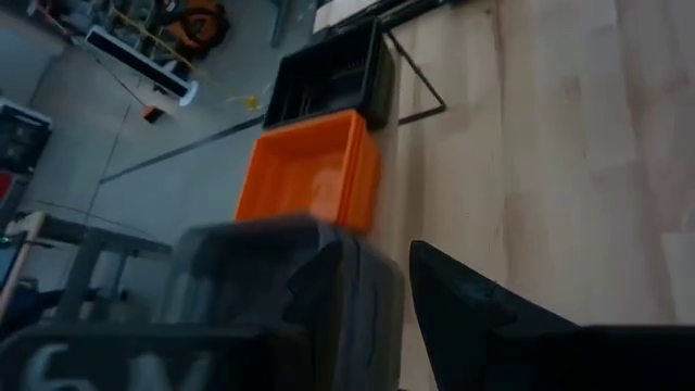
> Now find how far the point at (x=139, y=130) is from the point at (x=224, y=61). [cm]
Approx. 158.6cm.
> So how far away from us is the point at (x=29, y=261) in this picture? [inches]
Approx. 81.8in.
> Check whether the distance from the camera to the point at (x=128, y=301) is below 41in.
No.
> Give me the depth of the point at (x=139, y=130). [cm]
Approx. 422.2cm.
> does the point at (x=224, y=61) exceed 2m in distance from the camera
Yes.
